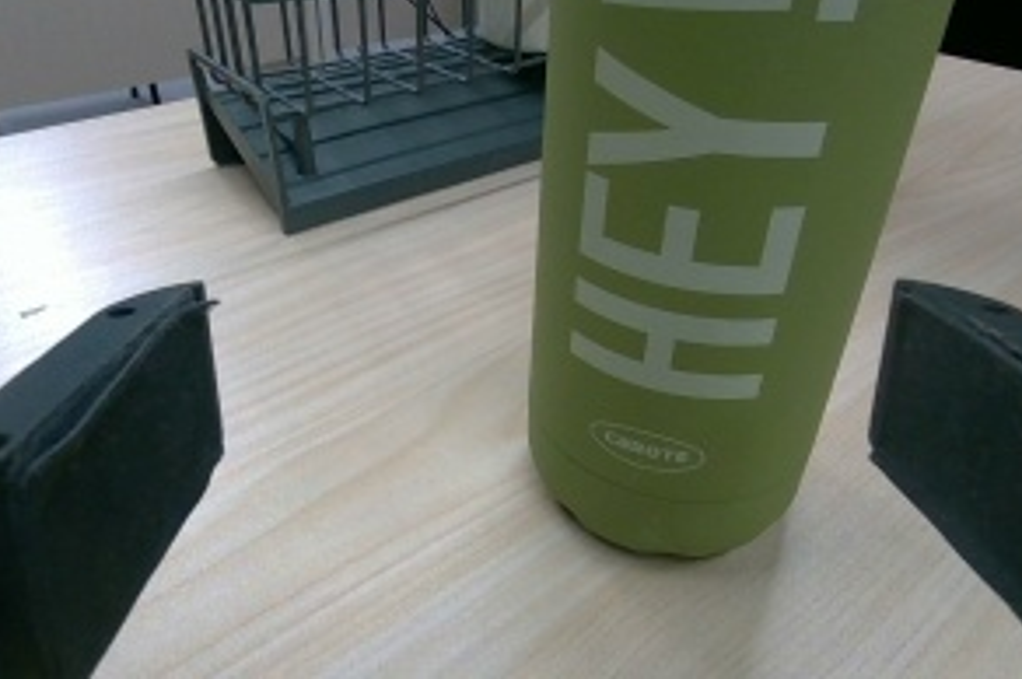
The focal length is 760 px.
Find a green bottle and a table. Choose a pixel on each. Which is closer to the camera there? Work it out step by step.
Green bottle: pixel (722, 190), depth ≈ 12.6 cm
Table: pixel (323, 418), depth ≈ 22.2 cm
Compare the depths: 12.6 < 22.2
Closer to the camera: green bottle
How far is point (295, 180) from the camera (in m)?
0.327
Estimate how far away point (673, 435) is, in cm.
15.4
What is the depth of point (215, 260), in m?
0.302
